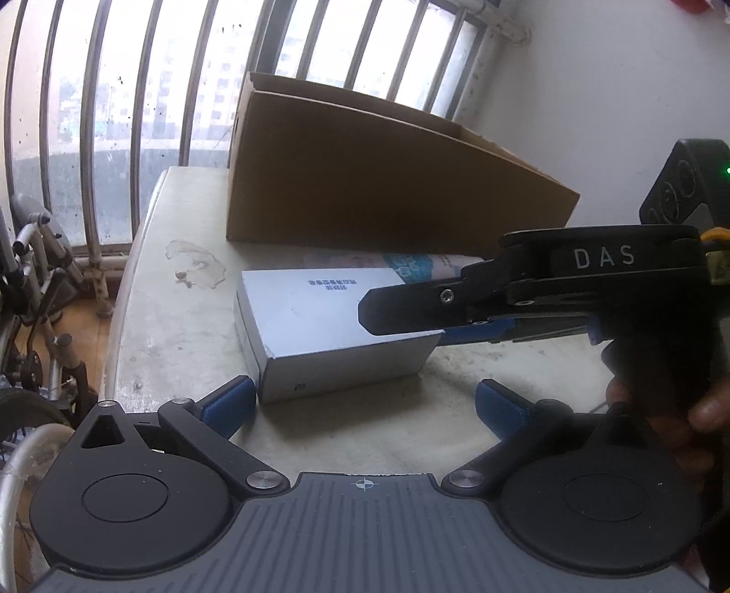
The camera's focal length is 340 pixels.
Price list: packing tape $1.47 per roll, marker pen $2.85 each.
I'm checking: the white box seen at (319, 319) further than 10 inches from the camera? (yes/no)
no

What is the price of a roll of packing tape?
A roll of packing tape costs $1.47.

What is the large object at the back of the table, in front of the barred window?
It is a brown cardboard box.

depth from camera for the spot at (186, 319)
About 6.6 inches from the camera.

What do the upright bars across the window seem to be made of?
They seem to be made of metal.

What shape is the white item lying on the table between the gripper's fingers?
It is a flat rectangular block shape.

